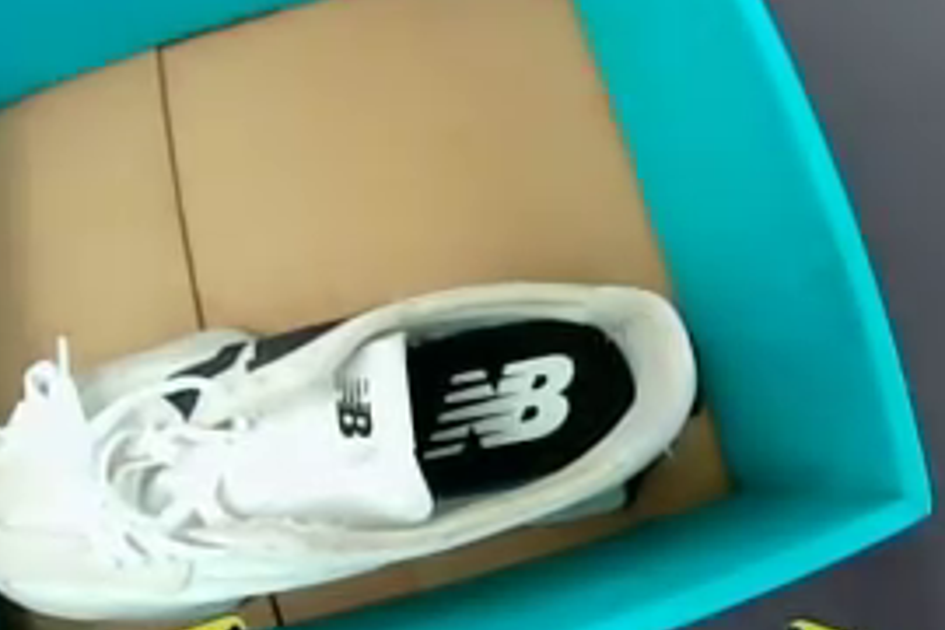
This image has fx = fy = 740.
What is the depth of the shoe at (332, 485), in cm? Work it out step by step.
True span ~ 7.2 cm
Edges: (312, 331), (345, 574)
Apparent span = sqrt((345 - 312)**2 + (574 - 331)**2) = 245 px
Depth = focal length * true span / apparent span = 740 * 7.2 / 245 = 21.7 cm
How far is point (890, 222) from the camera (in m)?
0.358
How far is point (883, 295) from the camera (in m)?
0.352
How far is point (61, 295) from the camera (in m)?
0.297
